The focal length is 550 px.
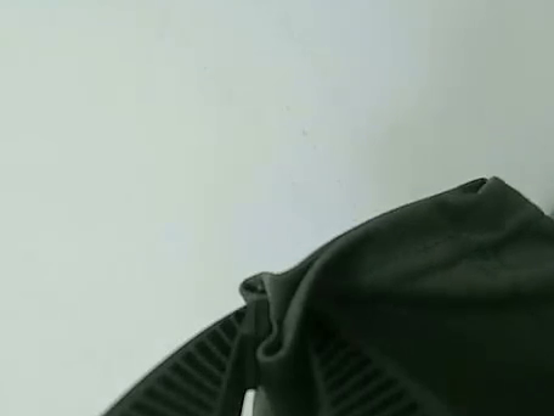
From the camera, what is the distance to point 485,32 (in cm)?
34.2

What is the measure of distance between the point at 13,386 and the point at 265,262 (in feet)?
0.72

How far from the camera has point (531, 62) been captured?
0.35 m

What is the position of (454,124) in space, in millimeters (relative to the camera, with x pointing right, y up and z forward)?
(121, 57, 368)

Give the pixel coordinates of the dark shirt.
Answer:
(493,333)

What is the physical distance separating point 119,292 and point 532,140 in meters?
0.31

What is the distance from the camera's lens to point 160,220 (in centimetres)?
37.0

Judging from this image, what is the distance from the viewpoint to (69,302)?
395 millimetres

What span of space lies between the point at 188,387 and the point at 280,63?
264 mm

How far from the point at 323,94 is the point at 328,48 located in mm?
29

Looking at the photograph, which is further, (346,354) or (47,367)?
(47,367)

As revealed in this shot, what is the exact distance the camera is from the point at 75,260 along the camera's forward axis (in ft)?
1.24

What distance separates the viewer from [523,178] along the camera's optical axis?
1.296 feet

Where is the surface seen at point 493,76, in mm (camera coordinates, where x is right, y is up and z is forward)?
(142, 86, 355)

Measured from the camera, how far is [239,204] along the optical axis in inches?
14.62

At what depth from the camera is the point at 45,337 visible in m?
0.41

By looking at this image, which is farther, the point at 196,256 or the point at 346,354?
the point at 196,256

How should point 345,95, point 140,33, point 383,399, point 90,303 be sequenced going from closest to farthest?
1. point 383,399
2. point 140,33
3. point 345,95
4. point 90,303
